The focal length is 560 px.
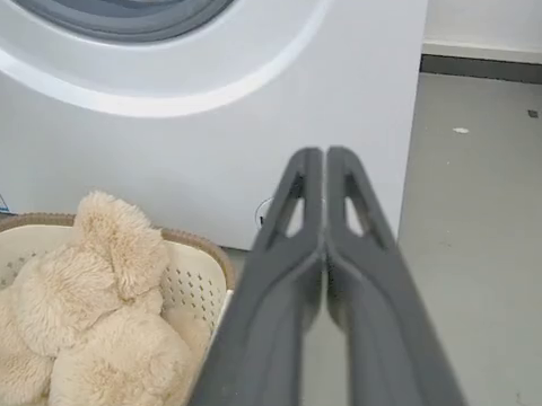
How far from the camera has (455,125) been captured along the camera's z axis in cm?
93.0

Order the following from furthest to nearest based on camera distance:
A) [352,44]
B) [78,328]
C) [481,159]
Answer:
[481,159] > [78,328] > [352,44]

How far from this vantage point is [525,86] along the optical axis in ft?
3.25

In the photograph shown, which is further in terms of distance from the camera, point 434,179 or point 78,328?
point 434,179

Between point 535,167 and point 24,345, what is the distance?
73.2 cm

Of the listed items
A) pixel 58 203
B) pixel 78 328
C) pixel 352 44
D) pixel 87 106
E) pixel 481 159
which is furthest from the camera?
pixel 481 159

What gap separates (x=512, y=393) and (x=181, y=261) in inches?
15.01

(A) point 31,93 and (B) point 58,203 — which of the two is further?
(B) point 58,203

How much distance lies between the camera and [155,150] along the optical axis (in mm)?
637

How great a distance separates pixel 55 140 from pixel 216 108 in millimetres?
222

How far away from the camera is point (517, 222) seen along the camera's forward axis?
0.77m

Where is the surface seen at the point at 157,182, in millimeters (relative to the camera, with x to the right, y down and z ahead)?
(-134, -27, 674)

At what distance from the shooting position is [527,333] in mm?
652

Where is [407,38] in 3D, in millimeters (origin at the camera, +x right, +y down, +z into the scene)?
(116, -141, 456)

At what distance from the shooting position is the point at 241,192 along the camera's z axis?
0.65m

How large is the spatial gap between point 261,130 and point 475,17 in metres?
0.57

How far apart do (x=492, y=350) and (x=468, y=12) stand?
586 mm

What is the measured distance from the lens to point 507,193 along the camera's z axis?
0.81 metres

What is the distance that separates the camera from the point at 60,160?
0.69 meters

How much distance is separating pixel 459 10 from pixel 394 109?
0.53 metres

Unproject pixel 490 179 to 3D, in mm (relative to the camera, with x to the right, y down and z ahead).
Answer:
(337, -36, 833)

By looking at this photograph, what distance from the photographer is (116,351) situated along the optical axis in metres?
0.54

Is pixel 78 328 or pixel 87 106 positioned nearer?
pixel 78 328
